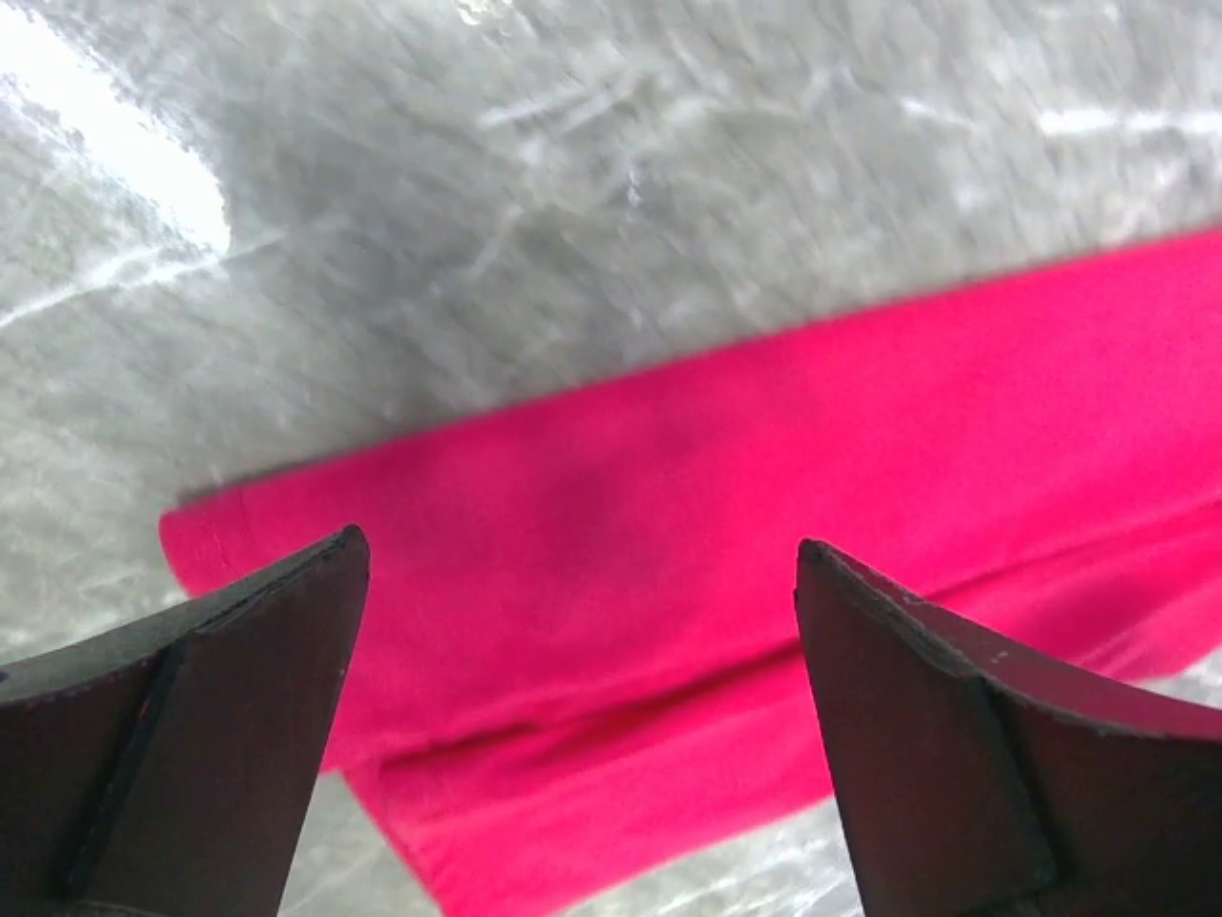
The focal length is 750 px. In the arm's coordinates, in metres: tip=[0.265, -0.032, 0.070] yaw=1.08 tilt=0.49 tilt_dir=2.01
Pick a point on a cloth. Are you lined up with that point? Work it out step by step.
Cloth: at (575, 707)
Where the gripper would land: (519, 426)
Offset right in the image ≈ 0.013 m
Offset up in the image ≈ -0.103 m
Image right, in the arm's axes = (cos(yaw), sin(yaw)) = (cos(1.08), sin(1.08)) = (0.471, 0.882)
Image up, in the arm's axes = (-sin(yaw), cos(yaw)) = (-0.882, 0.471)
Move = offset right × image right + offset up × image up = 0.013 × (0.471, 0.882) + (-0.103) × (-0.882, 0.471) = (0.097, -0.037) m
New position = tip + move = (0.265, -0.032) + (0.097, -0.037) = (0.362, -0.069) m
Distance to move = √(0.097² + (-0.037)²) = 0.104 m
Lined up (within 0.02 m)? 0.104 ≥ 0.02, so no
